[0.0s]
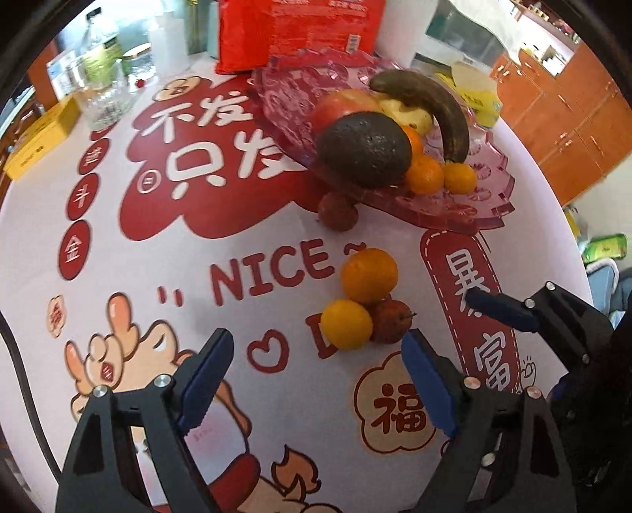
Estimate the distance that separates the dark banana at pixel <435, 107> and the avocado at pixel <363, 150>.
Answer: I get 13.7 cm.
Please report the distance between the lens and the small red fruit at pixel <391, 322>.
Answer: Maybe 15.3 cm.
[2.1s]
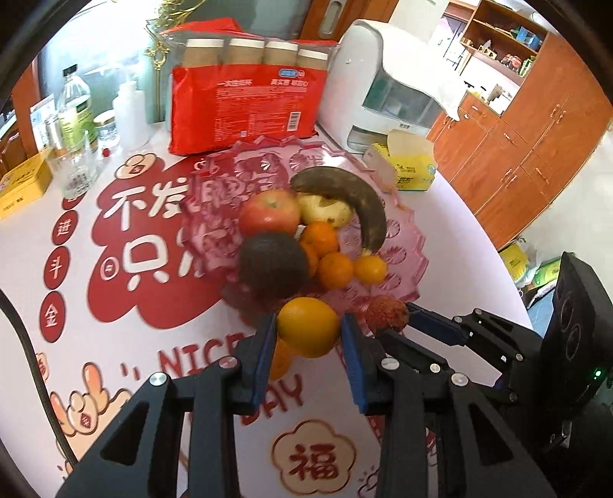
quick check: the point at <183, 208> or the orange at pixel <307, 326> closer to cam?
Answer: The orange at pixel <307, 326> is closer to the camera.
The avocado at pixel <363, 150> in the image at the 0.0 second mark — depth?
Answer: Close to 13.2 cm.
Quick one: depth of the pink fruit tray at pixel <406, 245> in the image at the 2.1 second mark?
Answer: The camera is 26.8 cm from the pink fruit tray at pixel <406, 245> in the image at the 2.1 second mark.
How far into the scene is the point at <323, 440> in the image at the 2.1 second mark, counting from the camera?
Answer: That's 17.8 cm.
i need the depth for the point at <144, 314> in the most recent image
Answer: It's roughly 19.4 cm from the lens.
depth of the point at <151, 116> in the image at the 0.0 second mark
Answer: Roughly 21.5 cm.
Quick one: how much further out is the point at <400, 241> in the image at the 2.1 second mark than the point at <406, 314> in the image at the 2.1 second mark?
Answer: It's 12.5 cm deeper.
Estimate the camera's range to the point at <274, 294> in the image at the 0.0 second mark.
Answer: 17.2 cm, roughly.
